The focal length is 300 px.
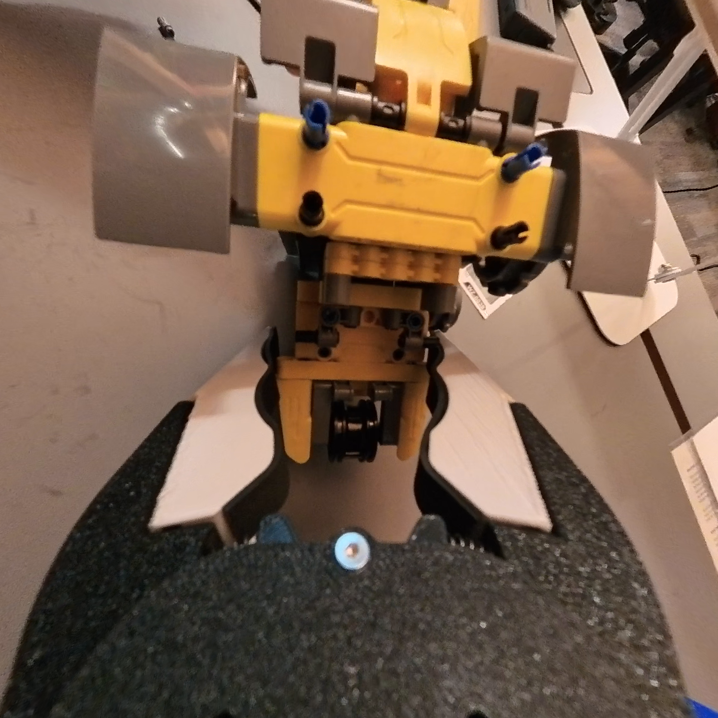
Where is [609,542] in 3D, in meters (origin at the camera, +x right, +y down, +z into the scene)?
(0.047, 0.035, 0.057)

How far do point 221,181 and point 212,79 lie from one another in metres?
0.02

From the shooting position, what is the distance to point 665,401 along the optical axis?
0.30m

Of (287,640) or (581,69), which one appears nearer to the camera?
(287,640)

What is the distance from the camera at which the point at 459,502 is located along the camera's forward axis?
2.59 inches

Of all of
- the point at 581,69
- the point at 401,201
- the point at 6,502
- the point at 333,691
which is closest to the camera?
the point at 333,691

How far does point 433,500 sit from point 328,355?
0.206ft

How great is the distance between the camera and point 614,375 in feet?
0.91

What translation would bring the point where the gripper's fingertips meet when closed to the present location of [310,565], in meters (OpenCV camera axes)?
(-0.008, 0.049, -0.103)

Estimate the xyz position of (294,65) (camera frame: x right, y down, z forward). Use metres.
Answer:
(-0.016, -0.071, 0.072)

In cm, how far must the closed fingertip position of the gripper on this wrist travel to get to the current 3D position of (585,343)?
23.7

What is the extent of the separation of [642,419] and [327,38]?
366 mm

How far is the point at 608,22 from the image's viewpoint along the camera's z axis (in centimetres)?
205.8

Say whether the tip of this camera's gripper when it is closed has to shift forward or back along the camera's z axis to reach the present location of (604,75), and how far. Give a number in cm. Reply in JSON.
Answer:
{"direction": "forward", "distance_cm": 23.7}

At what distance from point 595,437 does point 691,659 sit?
0.618ft

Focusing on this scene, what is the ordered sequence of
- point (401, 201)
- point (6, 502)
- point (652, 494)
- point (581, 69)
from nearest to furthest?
point (401, 201) → point (6, 502) → point (652, 494) → point (581, 69)

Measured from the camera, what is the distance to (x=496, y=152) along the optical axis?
0.09 meters

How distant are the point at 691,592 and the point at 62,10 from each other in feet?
1.96

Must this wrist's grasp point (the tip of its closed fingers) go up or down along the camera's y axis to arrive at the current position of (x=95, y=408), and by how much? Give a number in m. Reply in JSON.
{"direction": "down", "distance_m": 0.036}

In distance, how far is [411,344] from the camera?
115 mm

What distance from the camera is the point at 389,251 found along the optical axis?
8.8 centimetres

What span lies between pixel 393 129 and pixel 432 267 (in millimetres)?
37

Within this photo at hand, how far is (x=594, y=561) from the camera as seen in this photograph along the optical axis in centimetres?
5.4

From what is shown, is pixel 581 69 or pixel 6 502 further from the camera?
pixel 581 69

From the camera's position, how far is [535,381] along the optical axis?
0.24 m

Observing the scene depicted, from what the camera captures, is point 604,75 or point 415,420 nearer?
point 415,420

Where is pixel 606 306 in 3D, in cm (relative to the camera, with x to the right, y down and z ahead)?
(23.7, -5.0, 28.8)
